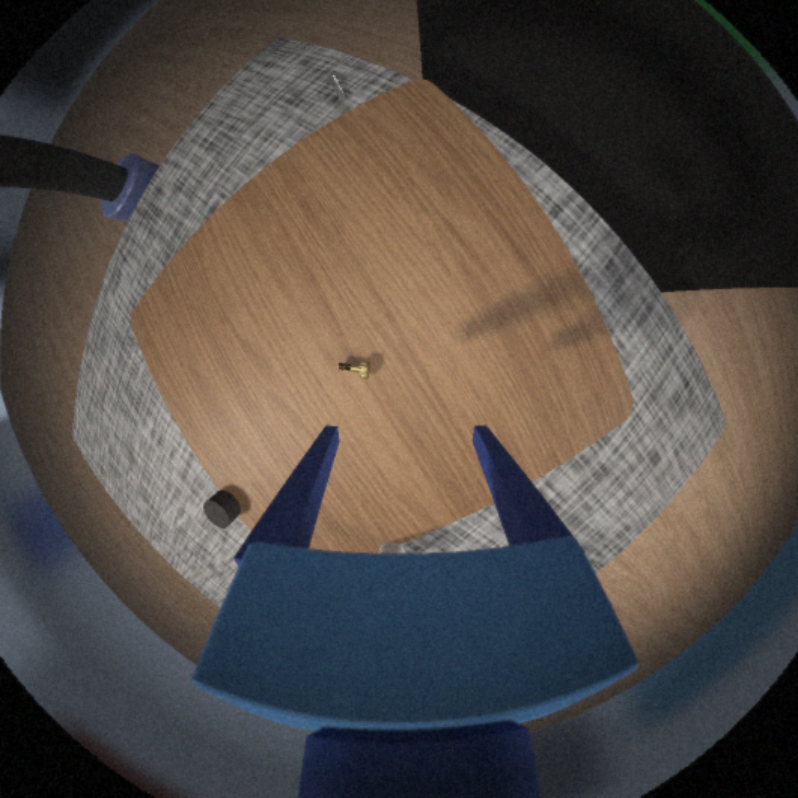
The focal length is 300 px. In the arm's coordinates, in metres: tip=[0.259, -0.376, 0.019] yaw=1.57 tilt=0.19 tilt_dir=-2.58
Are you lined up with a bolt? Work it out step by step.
Bolt: pixel (357, 368)
Going straight down, the gripper lands at: (414, 396)
Gap right in the image ≈ -0.043 m
Gap up in the image ≈ 0.023 m
Image right, in the arm's axes = (cos(yaw), sin(yaw)) = (cos(1.57), sin(1.57)) = (0.001, 1.000)
Image up, in the arm's axes = (-sin(yaw), cos(yaw)) = (-1.000, 0.001)
Move = gap right * image right + gap up * image up = -0.043 * (0.001, 1.000) + 0.023 * (-1.000, 0.001) = (-0.023, -0.043) m
Target = tip + move = (0.259, -0.376) + (-0.023, -0.043) = (0.236, -0.419) m
Length of the move = sqrt((-0.023)^2 + (-0.043)^2) = 0.049 m
Lined up (within 0.02 m)? 0.049 >= 0.02, so no
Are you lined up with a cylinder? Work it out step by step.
Cylinder: pixel (222, 509)
Going straight down, the gripper lands at: (414, 396)
Gap right in the image ≈ -0.194 m
Gap up in the image ≈ -0.124 m
Image right, in the arm's axes = (cos(yaw), sin(yaw)) = (cos(1.57), sin(1.57)) = (0.001, 1.000)
Image up, in the arm's axes = (-sin(yaw), cos(yaw)) = (-1.000, 0.001)
Move = gap right * image right + gap up * image up = -0.194 * (0.001, 1.000) + (-0.124) * (-1.000, 0.001) = (0.124, -0.194) m
Target = tip + move = (0.259, -0.376) + (0.124, -0.194) = (0.383, -0.570) m
Length of the move = sqrt(0.124^2 + (-0.194)^2) = 0.230 m
Lined up (within 0.02 m)? 0.230 >= 0.02, so no
